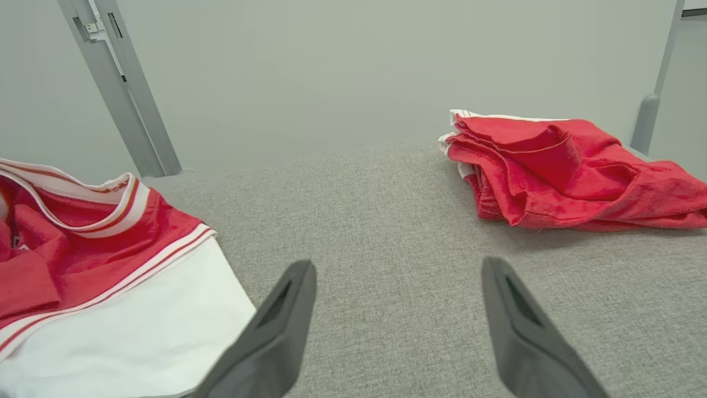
the spot at pixel [261, 378] or the spot at pixel [158, 183] nearer camera: The spot at pixel [261, 378]
farther one between the spot at pixel [396, 130] and the spot at pixel [649, 169]: The spot at pixel [396, 130]
true distance the spot at pixel [562, 212] to the spot at pixel [396, 130]: 575 mm
the spot at pixel [279, 315] depth value: 89 mm
range to the spot at pixel [562, 212]: 253 mm
the spot at pixel [699, 244] z-depth: 253 mm
dist the spot at pixel [649, 169] to the spot at pixel [699, 244]: 59 mm
